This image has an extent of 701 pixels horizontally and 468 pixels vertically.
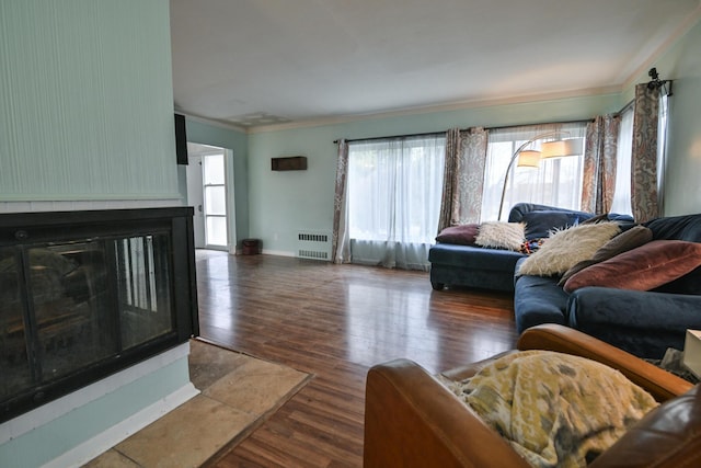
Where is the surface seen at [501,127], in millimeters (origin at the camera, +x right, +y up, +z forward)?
(1981, 1397, 4355)

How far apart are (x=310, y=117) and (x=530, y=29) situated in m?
3.56

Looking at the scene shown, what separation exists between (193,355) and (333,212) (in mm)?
3677

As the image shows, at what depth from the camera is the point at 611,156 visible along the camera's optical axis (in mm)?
3799

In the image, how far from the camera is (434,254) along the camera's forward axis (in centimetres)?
388

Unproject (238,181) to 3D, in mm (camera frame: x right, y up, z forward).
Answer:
(-2104, 985, 6207)

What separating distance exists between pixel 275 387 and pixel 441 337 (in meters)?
1.35

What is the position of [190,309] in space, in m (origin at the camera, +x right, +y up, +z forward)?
(-0.87, -0.41, 1.79)

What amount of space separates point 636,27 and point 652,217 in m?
1.55

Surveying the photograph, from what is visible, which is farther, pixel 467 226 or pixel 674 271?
pixel 467 226

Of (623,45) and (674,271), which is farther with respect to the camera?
(623,45)

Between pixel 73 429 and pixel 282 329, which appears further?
pixel 282 329

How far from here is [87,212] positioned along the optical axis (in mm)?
1347

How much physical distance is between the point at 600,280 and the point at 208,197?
6862 mm

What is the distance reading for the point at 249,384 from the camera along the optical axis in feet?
6.38

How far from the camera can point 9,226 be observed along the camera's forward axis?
1.14 metres

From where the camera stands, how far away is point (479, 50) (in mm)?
2941

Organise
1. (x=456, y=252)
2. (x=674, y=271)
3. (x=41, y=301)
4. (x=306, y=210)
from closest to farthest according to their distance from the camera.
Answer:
(x=41, y=301) < (x=674, y=271) < (x=456, y=252) < (x=306, y=210)

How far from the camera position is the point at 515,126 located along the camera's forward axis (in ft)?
14.0

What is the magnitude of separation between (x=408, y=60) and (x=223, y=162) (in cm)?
424

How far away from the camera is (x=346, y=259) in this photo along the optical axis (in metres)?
5.53

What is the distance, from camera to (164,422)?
1.61 metres

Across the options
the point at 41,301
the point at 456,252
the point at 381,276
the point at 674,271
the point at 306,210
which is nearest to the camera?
the point at 41,301
